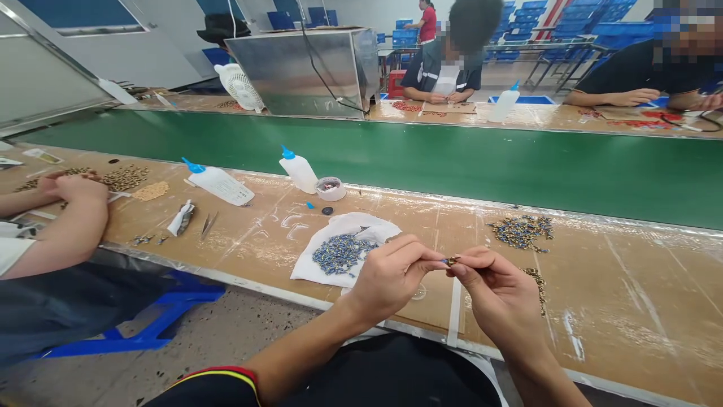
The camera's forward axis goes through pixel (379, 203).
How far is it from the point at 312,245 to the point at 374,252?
31.0cm

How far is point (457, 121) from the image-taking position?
92.8 cm

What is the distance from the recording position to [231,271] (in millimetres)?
429

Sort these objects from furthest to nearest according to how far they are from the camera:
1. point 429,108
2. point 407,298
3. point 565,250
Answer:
1. point 429,108
2. point 565,250
3. point 407,298

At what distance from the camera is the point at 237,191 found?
1.747ft

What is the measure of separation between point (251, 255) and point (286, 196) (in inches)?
9.66

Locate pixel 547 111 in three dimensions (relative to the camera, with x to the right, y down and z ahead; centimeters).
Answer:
(90.3, -65.4, 96.0)

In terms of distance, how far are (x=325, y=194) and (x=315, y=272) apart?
273mm

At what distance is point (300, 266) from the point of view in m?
0.407

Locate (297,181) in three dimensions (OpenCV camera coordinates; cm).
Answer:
(-23.9, -8.2, 51.9)

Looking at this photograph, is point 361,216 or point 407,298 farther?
point 361,216

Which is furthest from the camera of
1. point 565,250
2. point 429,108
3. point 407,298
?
point 429,108

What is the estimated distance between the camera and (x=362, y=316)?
173 millimetres

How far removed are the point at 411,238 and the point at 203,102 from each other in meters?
2.036

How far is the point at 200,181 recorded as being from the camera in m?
0.456

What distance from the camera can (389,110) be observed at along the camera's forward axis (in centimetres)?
106.8

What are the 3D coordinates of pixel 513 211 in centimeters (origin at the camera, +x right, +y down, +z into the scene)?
(37.5, 3.2, 50.3)

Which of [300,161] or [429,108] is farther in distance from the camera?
[429,108]

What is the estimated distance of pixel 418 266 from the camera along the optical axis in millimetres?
194

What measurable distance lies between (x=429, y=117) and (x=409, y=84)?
398 mm

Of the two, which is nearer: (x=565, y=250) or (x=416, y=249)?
(x=416, y=249)

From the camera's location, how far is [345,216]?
18.19 inches

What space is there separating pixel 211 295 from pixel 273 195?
113.2 centimetres
